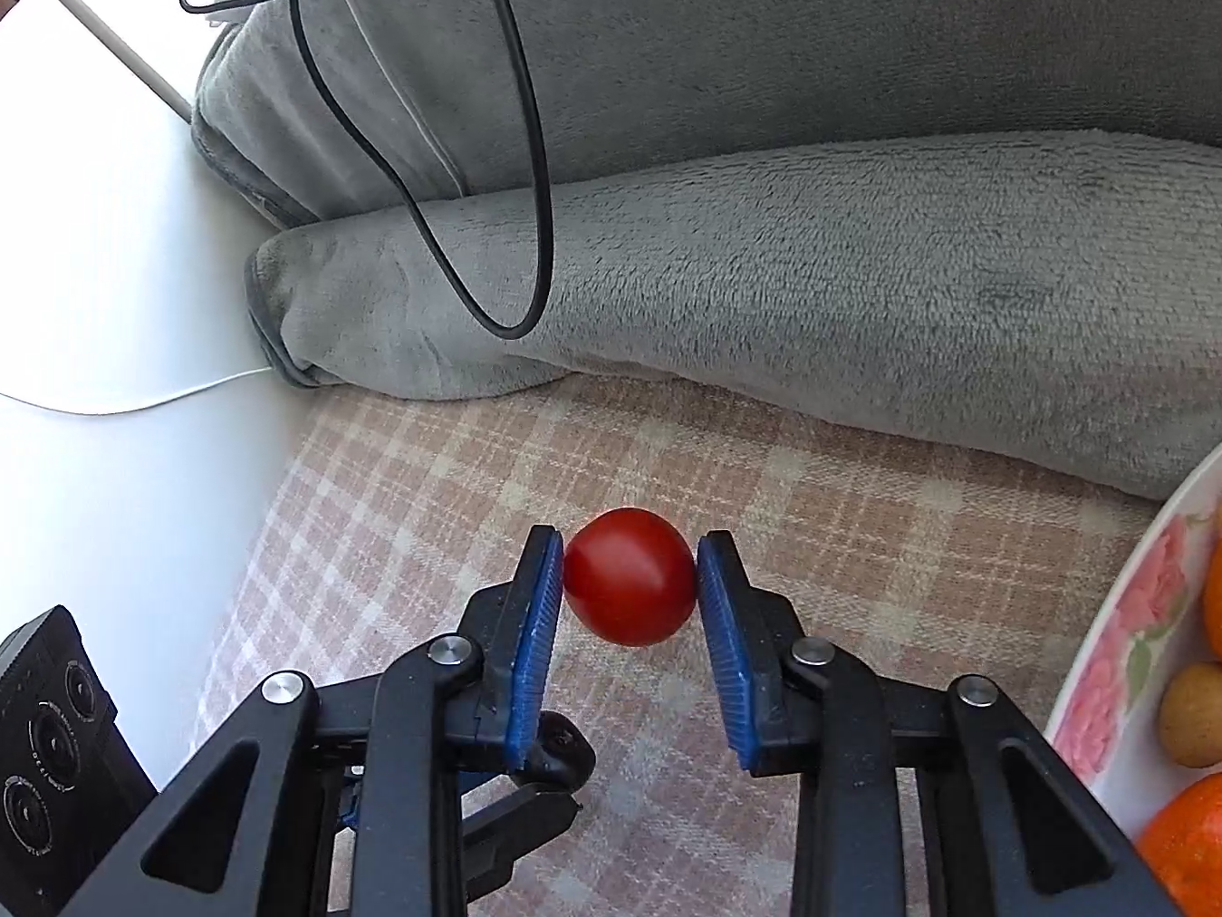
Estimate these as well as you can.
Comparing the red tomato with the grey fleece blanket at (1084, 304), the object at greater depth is the red tomato.
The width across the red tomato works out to 1.2 in.
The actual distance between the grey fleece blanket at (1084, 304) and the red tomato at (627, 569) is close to 4.2 in.
